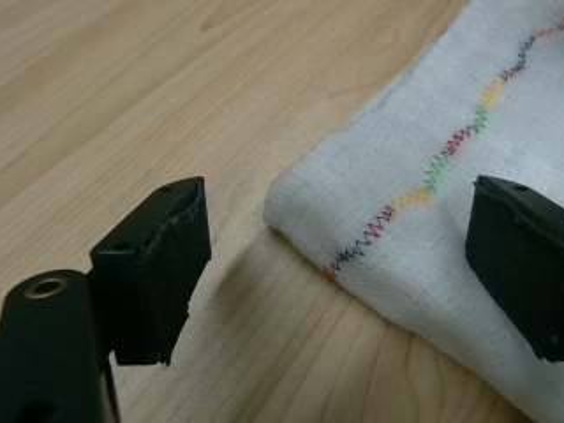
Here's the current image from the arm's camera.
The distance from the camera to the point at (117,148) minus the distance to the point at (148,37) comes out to -0.8 inches.
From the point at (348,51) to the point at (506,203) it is 3.7 inches.
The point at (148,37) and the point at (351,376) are 5.7 inches apart.
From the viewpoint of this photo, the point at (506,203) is 2.9 inches away.
